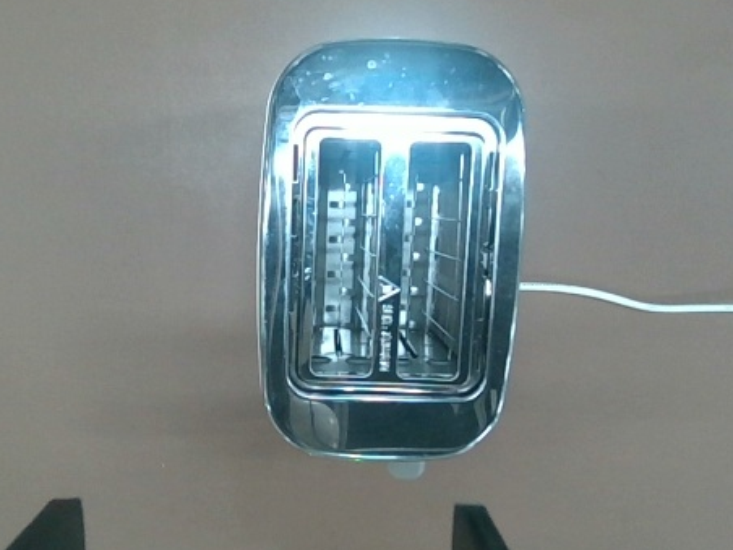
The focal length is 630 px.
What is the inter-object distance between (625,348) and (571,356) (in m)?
0.049

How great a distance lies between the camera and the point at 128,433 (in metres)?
0.551

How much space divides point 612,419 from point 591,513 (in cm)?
9.2

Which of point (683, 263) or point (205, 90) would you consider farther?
point (683, 263)

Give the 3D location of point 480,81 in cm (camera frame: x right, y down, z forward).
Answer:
(6.4, -10.9, 36.2)

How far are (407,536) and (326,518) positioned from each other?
7.8cm

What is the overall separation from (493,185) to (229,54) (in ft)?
0.918

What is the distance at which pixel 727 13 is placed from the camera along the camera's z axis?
560 mm

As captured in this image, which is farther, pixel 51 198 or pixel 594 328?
pixel 594 328

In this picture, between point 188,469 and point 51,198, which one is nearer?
point 51,198

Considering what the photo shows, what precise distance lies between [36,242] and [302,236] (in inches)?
11.83

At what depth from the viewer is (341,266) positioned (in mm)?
478

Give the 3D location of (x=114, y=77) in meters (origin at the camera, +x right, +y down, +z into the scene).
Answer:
(-0.215, -0.169, 0.521)

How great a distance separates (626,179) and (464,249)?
251 mm

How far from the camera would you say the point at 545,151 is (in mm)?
559

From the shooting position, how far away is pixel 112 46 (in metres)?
0.518

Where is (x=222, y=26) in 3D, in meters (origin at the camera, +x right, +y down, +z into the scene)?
(-0.122, -0.209, 0.525)

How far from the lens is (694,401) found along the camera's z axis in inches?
23.35

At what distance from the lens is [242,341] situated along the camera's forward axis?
0.552m

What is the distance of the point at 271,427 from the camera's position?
1.845 ft

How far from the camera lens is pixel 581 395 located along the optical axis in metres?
0.584
